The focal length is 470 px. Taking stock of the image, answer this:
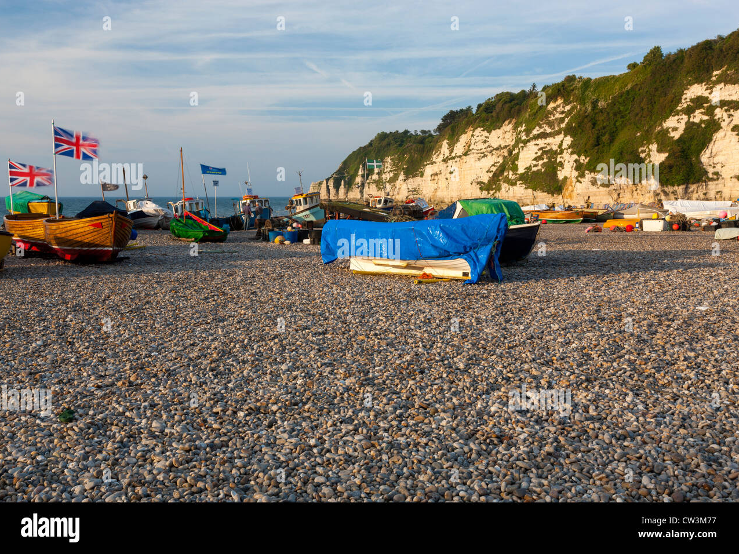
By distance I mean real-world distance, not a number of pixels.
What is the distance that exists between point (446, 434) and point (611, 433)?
1.97 metres

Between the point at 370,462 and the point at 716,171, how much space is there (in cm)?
5953

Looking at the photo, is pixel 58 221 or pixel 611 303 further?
pixel 58 221

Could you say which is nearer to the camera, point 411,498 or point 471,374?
point 411,498

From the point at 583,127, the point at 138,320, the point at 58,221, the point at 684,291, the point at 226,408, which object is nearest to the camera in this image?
the point at 226,408

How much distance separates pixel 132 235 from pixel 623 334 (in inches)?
1149

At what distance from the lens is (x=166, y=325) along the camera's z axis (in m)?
10.9

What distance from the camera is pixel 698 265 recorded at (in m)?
18.4

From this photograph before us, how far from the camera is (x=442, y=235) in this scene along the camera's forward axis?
15.9 metres

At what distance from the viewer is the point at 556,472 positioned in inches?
195

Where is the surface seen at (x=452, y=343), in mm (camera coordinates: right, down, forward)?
(1641, 1315, 9378)

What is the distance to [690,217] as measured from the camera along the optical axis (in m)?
37.2

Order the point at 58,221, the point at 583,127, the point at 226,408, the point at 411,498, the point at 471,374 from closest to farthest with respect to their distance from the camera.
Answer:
the point at 411,498, the point at 226,408, the point at 471,374, the point at 58,221, the point at 583,127

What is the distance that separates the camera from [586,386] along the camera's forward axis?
7127 mm

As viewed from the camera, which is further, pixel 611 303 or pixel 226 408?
pixel 611 303

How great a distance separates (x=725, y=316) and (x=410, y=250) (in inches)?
354

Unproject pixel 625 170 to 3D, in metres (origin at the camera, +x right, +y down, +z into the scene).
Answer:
(31.14, -12.96, 57.75)

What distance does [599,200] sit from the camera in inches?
2384

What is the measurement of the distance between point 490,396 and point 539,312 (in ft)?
18.1

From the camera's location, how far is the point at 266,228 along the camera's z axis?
113 feet

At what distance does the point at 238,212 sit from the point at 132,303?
5447 centimetres

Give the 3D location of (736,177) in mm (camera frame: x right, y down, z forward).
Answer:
(37465, -10149, 48416)

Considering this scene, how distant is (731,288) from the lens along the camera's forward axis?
13.9m
